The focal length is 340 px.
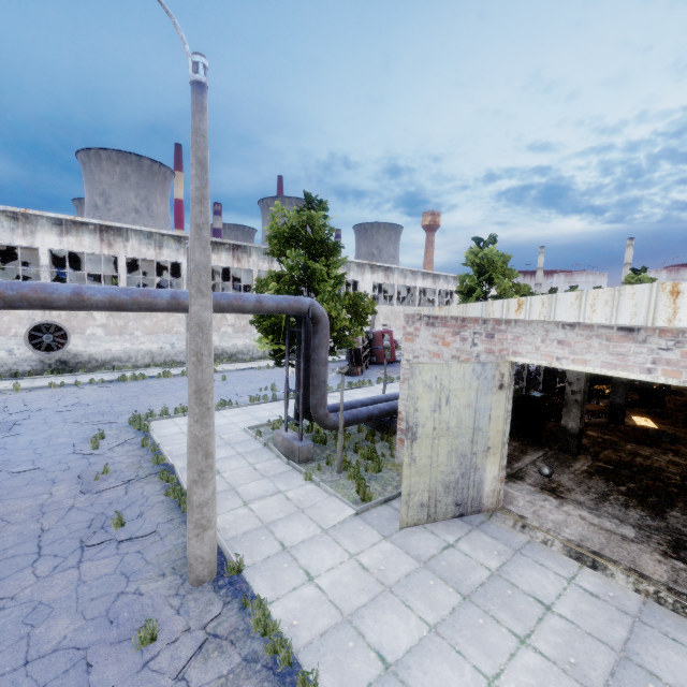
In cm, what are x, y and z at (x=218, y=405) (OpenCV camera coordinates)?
(-599, 296, 1645)

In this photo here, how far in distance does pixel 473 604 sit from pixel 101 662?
5829 millimetres

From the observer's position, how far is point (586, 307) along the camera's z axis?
6.94 metres

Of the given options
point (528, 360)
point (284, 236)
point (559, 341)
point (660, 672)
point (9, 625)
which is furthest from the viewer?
point (284, 236)

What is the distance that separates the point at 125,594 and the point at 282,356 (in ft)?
27.1

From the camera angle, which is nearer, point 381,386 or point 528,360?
point 528,360

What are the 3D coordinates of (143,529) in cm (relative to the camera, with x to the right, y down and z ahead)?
(-441, 410, 757)

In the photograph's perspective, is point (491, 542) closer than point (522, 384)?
Yes

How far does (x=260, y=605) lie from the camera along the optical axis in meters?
5.52

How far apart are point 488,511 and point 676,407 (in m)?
19.1

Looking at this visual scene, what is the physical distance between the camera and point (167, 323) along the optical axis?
26.0 metres

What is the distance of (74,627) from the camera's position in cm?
536

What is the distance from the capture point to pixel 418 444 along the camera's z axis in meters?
7.77

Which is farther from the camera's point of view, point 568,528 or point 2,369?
point 2,369

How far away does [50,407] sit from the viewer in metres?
15.8

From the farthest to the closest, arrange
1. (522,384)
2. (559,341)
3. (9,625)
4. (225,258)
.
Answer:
(225,258)
(522,384)
(559,341)
(9,625)

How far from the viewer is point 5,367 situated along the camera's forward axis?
20.7 meters

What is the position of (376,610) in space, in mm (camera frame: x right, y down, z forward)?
(560, 4562, 5875)

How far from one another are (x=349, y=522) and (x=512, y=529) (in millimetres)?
3899

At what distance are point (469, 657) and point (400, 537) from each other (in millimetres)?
2722

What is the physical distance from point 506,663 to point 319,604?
2954 mm

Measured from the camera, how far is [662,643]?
5477 mm

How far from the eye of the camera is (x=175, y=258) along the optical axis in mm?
25875
